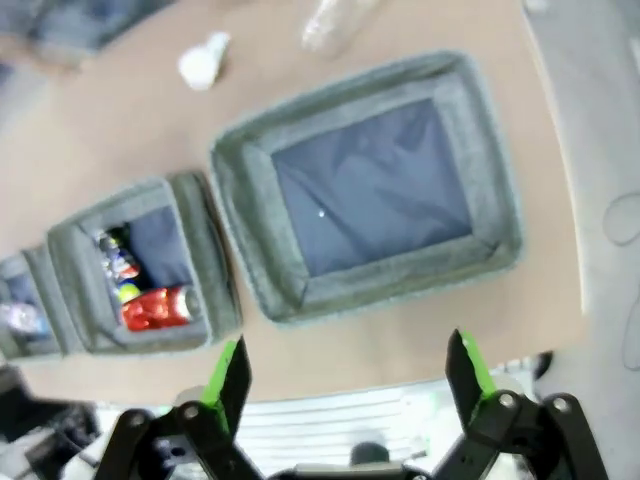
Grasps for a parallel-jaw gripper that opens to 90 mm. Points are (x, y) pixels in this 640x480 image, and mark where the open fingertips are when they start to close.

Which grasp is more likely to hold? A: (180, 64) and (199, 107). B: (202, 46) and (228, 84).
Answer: B

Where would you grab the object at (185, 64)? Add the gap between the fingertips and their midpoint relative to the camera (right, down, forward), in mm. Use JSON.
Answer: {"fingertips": [[202, 43], [217, 97]], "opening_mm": 86, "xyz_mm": [-141, -232, 425]}

